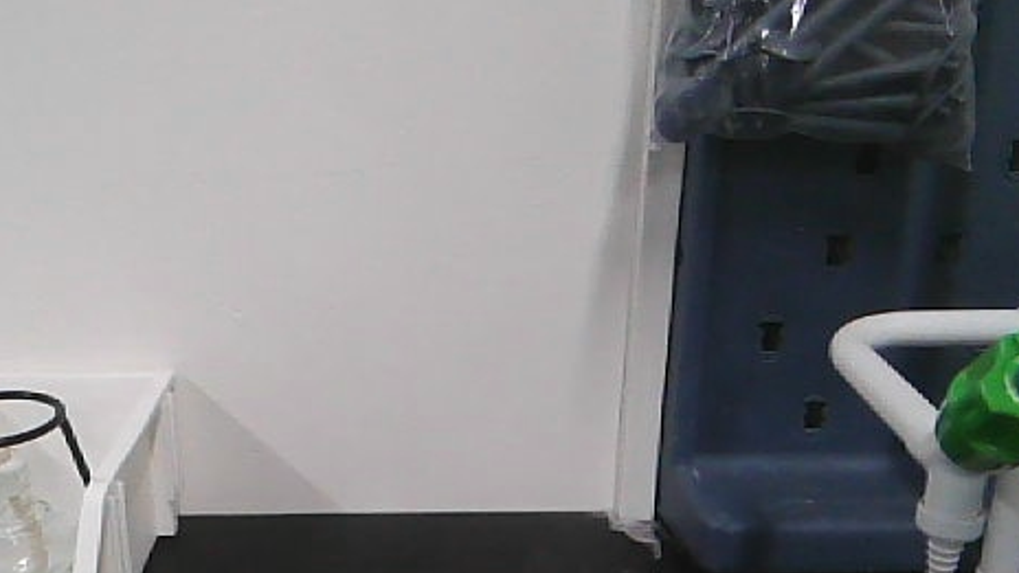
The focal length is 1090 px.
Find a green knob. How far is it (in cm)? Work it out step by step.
Location: (1009, 400)
Edges: (1010, 334), (1010, 466)
Size in pixels = 466 - 334 = 132 px
Actual size ≈ 4.7 cm
Distance from the camera = focal length * actual size / size in pixels = 1090 * 4.7 / 132 = 38.8 cm
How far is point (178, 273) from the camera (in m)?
0.728
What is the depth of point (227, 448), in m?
0.774
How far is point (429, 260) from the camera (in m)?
0.724
